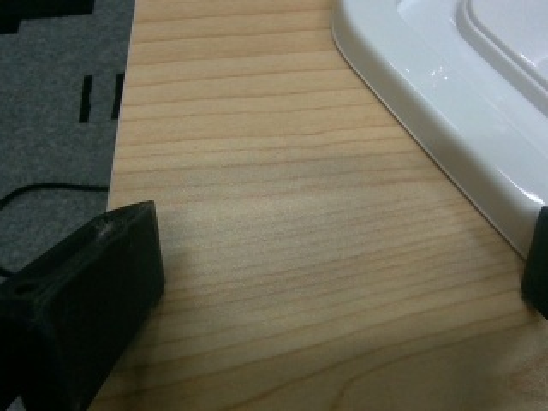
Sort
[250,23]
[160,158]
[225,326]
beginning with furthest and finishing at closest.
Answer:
1. [250,23]
2. [160,158]
3. [225,326]

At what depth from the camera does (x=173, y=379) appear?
92 mm

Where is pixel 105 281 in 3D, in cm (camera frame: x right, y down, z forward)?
(-3.0, 1.4, 6.9)

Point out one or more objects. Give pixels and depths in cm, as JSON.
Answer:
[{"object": "white lid", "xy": [494, 129], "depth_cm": 9.9}]

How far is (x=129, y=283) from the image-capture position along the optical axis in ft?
0.249

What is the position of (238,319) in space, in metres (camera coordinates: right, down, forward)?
(-0.009, 0.029, 0.097)

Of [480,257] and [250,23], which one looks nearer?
[480,257]

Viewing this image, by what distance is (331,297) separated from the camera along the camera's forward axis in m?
0.097

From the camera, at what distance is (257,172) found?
4.49 inches

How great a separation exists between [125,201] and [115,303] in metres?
0.048

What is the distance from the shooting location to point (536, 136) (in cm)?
10.7

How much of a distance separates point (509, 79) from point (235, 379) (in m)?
0.123

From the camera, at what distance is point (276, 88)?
12.7 centimetres

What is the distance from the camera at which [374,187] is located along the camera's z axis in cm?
10.9

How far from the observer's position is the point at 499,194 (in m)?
0.095

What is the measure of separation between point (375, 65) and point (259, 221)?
62mm

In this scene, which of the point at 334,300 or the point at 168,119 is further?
the point at 168,119

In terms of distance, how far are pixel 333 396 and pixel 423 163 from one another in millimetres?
71
